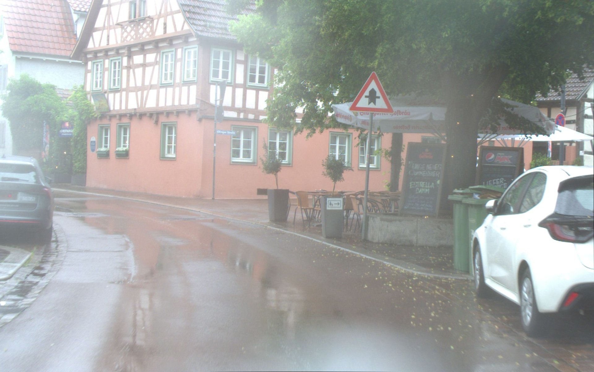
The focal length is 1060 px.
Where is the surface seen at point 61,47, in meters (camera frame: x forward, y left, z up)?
(49.73, 10.94, 6.28)

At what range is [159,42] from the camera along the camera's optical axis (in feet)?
126

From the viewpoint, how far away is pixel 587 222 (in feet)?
28.7

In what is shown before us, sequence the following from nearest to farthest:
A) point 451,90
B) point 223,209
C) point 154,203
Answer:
point 451,90
point 223,209
point 154,203

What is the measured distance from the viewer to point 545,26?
14.6 m

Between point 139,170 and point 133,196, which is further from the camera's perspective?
point 139,170

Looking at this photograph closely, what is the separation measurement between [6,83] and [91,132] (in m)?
9.69

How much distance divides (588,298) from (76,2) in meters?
46.0

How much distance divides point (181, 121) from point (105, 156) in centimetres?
618

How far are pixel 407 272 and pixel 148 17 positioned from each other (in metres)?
26.2

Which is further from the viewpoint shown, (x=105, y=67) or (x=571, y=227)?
(x=105, y=67)

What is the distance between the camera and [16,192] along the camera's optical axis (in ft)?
56.8

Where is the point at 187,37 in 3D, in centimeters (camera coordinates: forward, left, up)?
(3669, 373, 495)

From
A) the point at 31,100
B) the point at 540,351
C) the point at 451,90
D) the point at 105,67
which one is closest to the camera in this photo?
the point at 540,351

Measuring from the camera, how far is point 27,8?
164ft

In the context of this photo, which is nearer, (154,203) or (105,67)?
(154,203)

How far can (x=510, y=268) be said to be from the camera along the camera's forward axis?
1039 cm

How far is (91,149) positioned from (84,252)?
87.6 ft

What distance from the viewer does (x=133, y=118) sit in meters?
40.1

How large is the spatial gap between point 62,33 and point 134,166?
517 inches

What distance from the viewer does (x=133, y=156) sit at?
40.1m

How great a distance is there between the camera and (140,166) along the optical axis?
39.5m

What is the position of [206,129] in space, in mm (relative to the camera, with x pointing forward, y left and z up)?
(35827, 3000, 1764)
